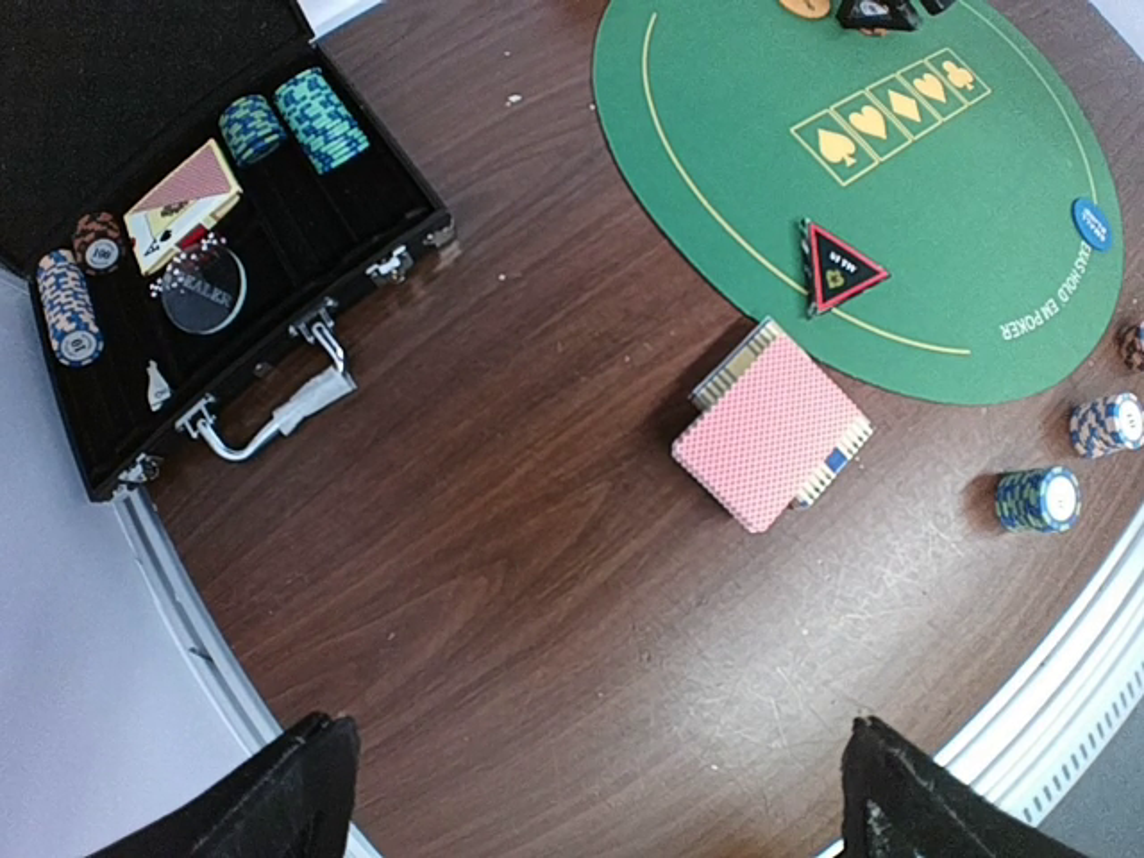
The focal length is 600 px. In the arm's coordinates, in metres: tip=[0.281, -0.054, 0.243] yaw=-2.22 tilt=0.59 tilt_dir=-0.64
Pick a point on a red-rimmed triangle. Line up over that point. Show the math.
Red-rimmed triangle: at (839, 267)
Going straight down, the gripper lands at: (595, 614)
Offset right in the picture ≈ 0.153 m
Offset up in the picture ≈ 0.205 m
Picture right, in the arm's axes = (cos(yaw), sin(yaw)) = (cos(-2.22), sin(-2.22)) = (-0.605, -0.797)
Picture up, in the arm's axes = (-sin(yaw), cos(yaw)) = (0.797, -0.605)
Move = offset right × picture right + offset up × picture up = 0.153 × (-0.605, -0.797) + 0.205 × (0.797, -0.605) = (0.071, -0.246) m
Target = tip + move = (0.281, -0.054) + (0.071, -0.246) = (0.352, -0.300) m
Length of the move = √(0.071² + (-0.246)²) = 0.256 m
Lined up to begin with (within 0.02 m)? 0.256 ≥ 0.02, so no
